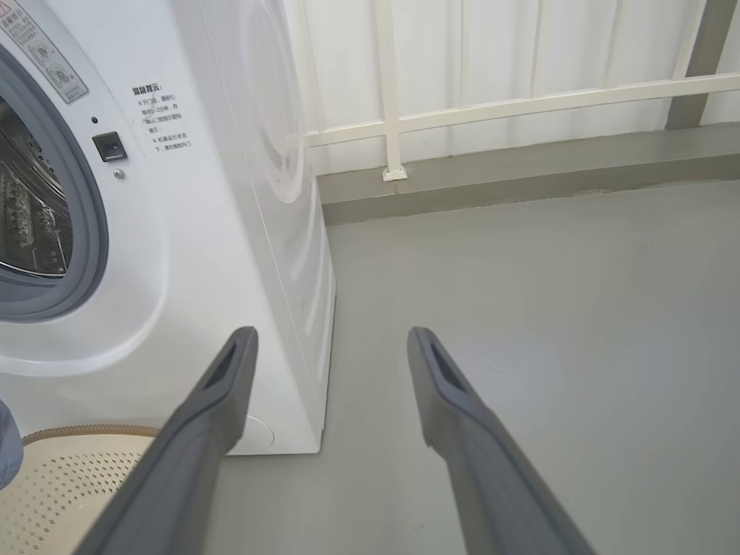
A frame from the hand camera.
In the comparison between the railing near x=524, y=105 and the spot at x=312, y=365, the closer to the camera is the spot at x=312, y=365.
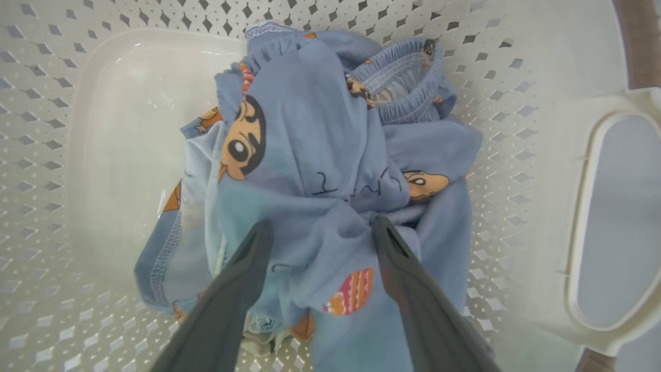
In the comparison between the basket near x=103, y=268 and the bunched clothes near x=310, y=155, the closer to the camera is the bunched clothes.
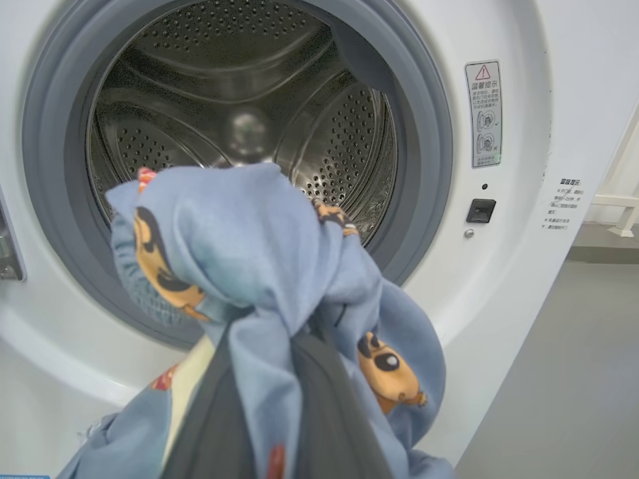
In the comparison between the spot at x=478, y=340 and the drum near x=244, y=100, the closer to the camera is the spot at x=478, y=340.
